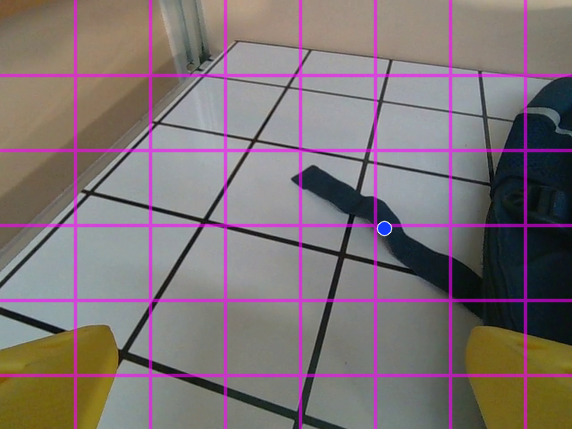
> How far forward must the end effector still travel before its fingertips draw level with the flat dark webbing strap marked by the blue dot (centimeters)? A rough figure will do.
14
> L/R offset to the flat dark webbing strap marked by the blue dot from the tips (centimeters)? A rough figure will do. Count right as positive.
7
